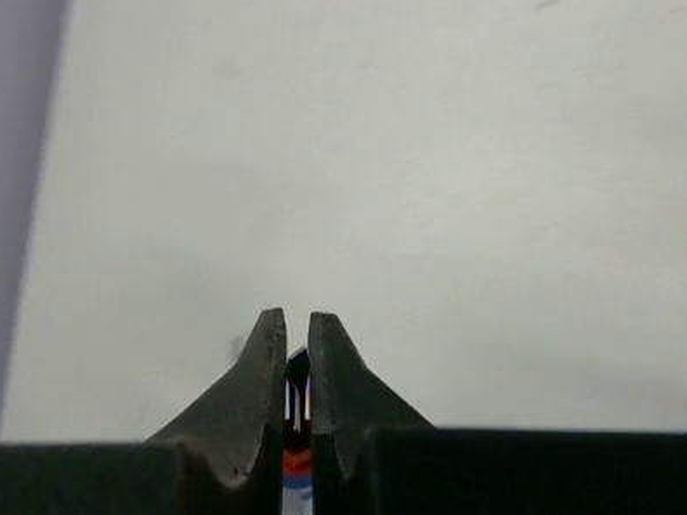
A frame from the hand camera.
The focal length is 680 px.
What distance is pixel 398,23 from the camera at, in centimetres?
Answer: I'd say 43.3 centimetres.
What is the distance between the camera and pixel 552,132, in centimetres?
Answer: Estimated at 36.6 centimetres.
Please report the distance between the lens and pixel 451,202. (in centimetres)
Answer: 40.1 centimetres, roughly.
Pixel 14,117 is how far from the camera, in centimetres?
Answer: Estimated at 73.5 centimetres.
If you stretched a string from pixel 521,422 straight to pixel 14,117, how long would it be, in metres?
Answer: roughly 0.638 metres
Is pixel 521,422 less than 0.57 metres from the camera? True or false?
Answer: true
